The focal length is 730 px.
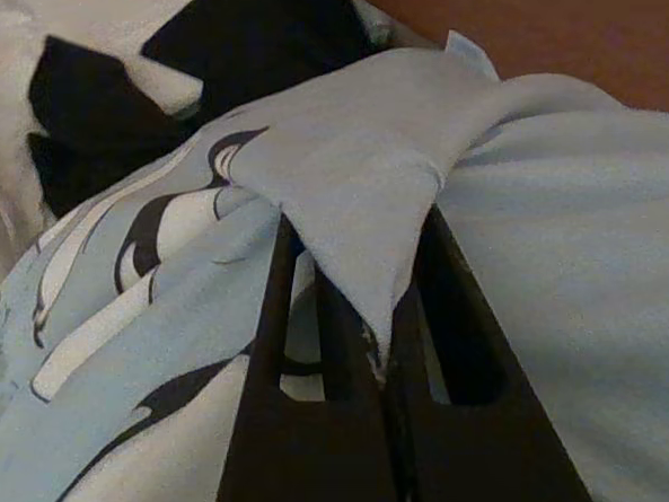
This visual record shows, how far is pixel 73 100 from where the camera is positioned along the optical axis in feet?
3.00

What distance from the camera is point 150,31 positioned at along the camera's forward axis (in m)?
1.04

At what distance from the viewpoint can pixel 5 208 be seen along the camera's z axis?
876 millimetres

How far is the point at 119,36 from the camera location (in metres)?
1.05

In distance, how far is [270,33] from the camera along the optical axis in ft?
3.14

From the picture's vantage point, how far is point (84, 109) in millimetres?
901

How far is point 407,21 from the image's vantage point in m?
0.83
